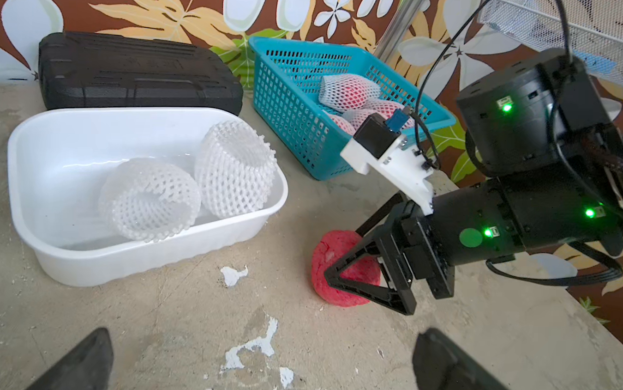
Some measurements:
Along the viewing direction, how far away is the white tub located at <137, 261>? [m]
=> Close to 0.244m.
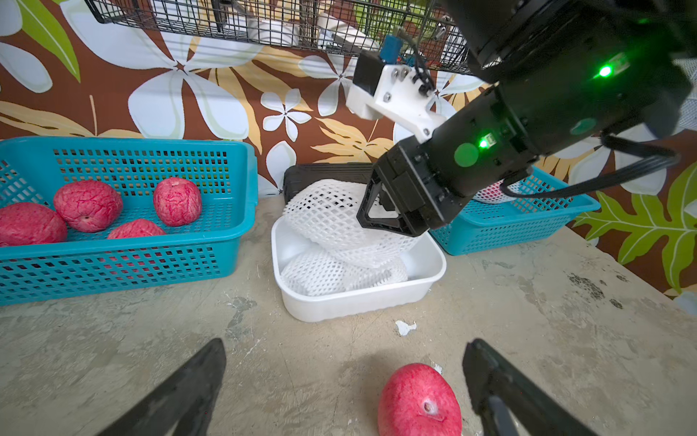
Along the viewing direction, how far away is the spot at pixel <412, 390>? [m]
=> Close to 0.218m.
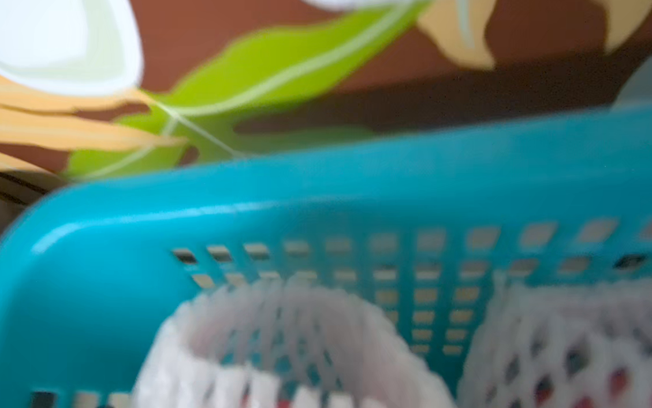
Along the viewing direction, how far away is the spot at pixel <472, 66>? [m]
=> Close to 0.131m.
